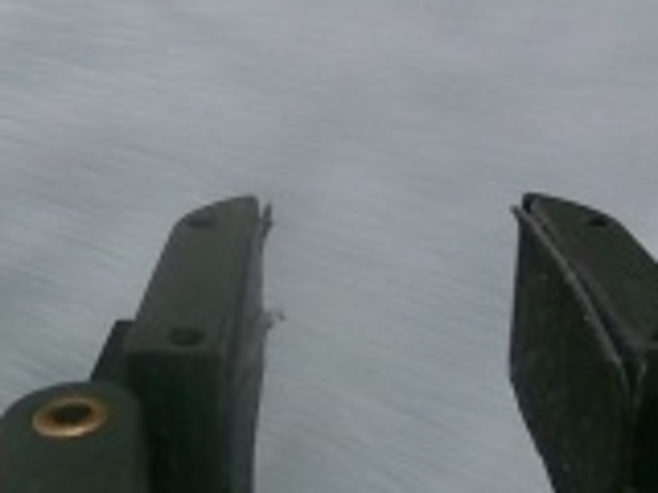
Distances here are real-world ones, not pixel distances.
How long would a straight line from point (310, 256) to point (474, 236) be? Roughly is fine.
4 cm.

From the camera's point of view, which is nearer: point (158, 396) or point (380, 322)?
Point (158, 396).

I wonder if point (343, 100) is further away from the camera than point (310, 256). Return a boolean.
True

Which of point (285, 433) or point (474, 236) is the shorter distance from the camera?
Point (285, 433).

